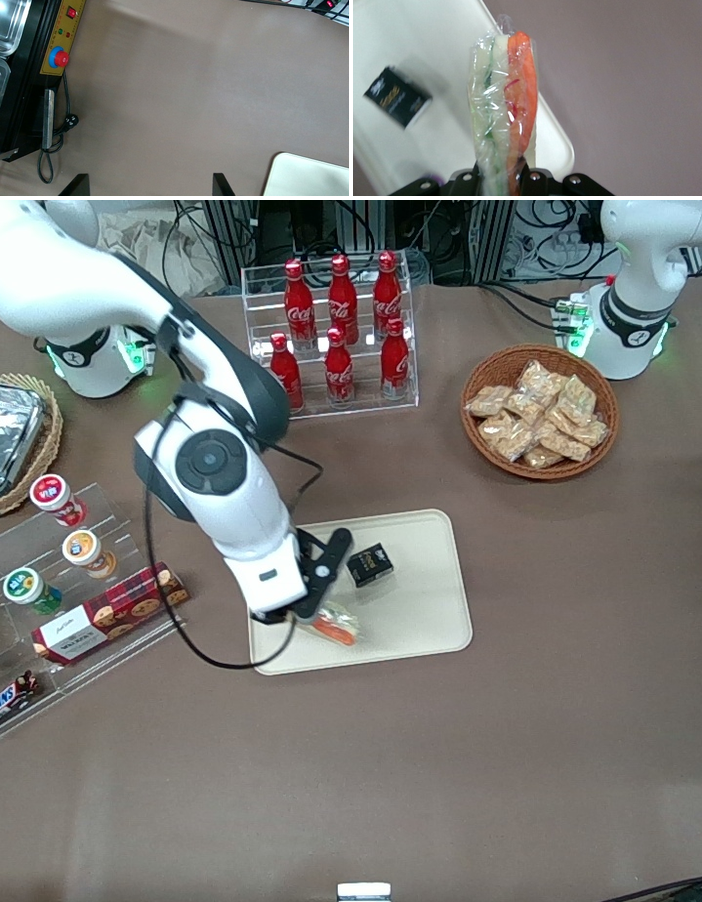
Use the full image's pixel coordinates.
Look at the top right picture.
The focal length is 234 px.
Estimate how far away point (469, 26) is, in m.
0.34
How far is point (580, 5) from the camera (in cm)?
35.1
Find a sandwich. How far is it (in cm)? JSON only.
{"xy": [504, 124], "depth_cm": 13.6}
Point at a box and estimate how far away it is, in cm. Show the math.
Position in the image: (396, 97)
Endpoints: (376, 78), (420, 113)
Size in pixels = √((420 - 376)² + (113 - 78)²) = 56 px
Real size ≈ 7.3 cm
Depth = focal length × real size / size in pixels = 234 × 7.3 / 56 = 30.5 cm
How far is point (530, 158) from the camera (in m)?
0.13
